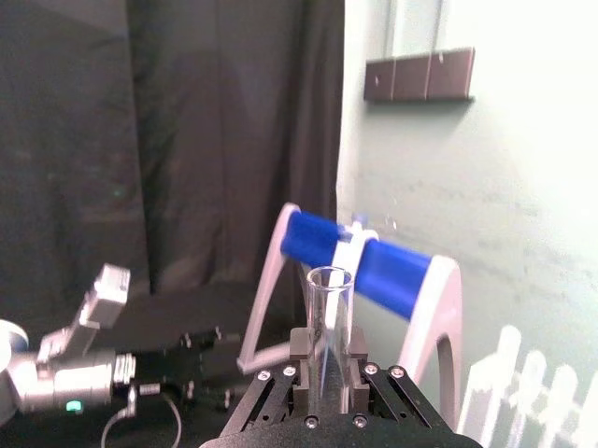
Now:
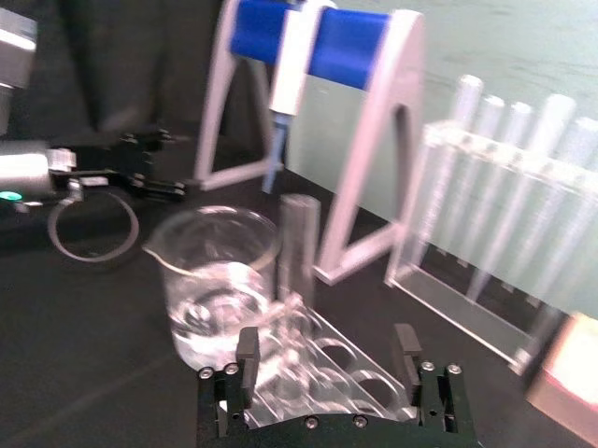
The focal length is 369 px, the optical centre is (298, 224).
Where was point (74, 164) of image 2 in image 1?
[133, 372]
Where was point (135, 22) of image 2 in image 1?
[202, 203]
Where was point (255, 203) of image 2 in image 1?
hidden
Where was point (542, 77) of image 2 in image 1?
[585, 275]
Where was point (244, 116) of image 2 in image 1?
[289, 276]
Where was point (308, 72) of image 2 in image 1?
[354, 289]
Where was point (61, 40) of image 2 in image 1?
[140, 221]
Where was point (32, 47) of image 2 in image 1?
[124, 297]
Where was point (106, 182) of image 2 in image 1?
[159, 389]
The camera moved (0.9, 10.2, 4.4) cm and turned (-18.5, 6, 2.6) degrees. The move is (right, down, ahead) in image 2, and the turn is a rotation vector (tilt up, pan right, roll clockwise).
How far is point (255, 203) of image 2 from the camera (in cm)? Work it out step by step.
Match in image 1: hidden, so can't triangulate
Estimated depth ≈ 58.5 cm
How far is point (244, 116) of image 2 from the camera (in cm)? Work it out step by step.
Match in image 1: (289, 276)
Lens distortion: small
With the camera's turn undone = (289, 276) rotated by (18.5, -6, -2.6) degrees = (249, 157)
Disparity in y = 157 − 116 = 41 px
Pixels from centre = 157 − 224 = -67 px
Depth = (focal length × move down − pixels from centre × move ahead) / disparity = (369 × 10.2 − (-67) × 4.4) / 41 = (3763.8 − (-294.8)) / 41 = 4058.6 / 41 = 99.0 cm
